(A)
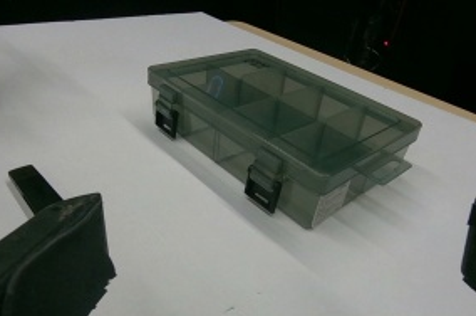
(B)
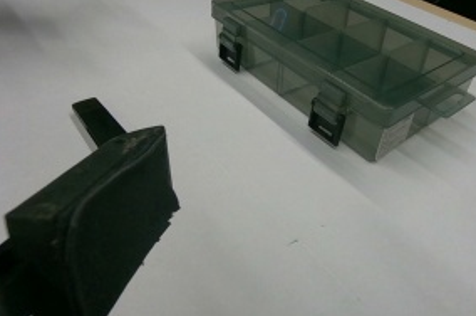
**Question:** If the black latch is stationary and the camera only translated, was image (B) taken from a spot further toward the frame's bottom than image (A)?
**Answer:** Yes.

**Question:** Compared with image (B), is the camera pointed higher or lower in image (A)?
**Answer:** Higher.

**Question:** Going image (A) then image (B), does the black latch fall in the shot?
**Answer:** No.

